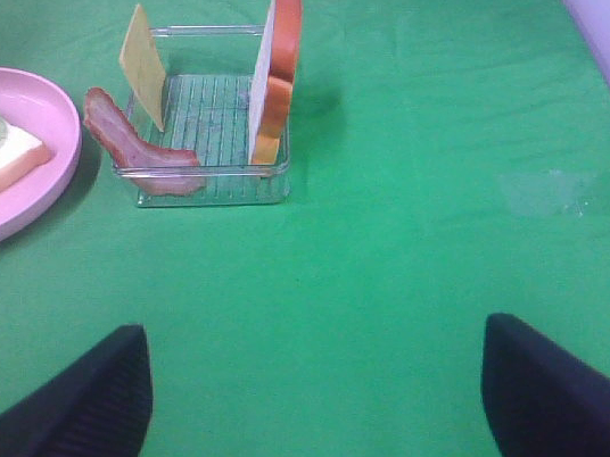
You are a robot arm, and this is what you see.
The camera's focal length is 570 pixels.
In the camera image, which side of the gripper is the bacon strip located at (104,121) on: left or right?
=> left
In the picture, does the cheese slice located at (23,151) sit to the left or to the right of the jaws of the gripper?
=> left
